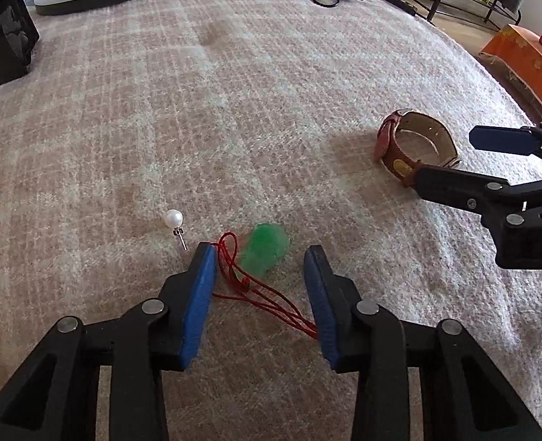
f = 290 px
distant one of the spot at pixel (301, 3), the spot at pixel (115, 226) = spot at pixel (301, 3)
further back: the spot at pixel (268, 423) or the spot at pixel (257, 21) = spot at pixel (257, 21)
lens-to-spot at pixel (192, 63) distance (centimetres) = 19
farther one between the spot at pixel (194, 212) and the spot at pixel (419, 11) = spot at pixel (419, 11)
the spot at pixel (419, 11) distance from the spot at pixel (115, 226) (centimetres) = 195
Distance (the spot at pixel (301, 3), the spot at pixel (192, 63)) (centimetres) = 19
